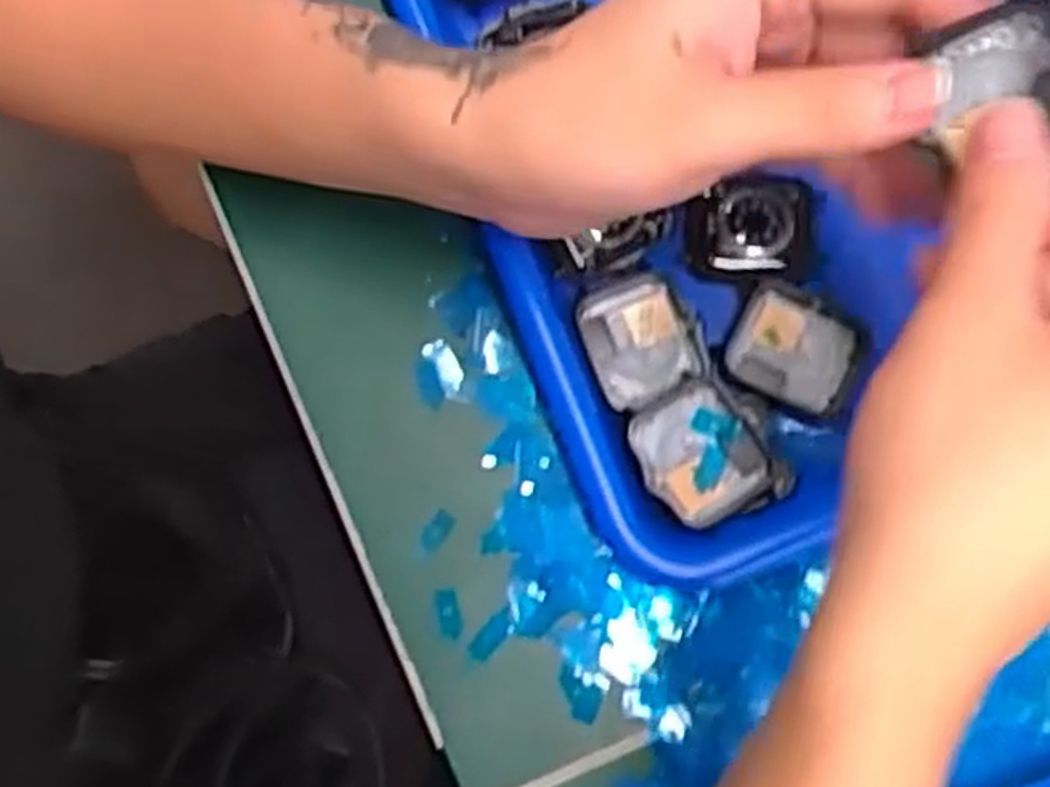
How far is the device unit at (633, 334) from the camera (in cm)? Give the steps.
Opposite edges: (604, 284), (657, 399)
True size ≈ 4.2 cm
Size in the image = √((657 − 604)² + (399 − 284)²) = 127 px
Focal length ≈ 1120 px
Distance = focal length × true size / size in the image = 1120 × 4.2 / 127 = 37.0 cm
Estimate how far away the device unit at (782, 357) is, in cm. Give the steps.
Opposite edges: (735, 322), (855, 378)
True size ≈ 4.4 cm
Size in the image = √((855 − 735)² + (378 − 322)²) = 132 px
Distance = focal length × true size / size in the image = 1120 × 4.4 / 132 = 37.3 cm
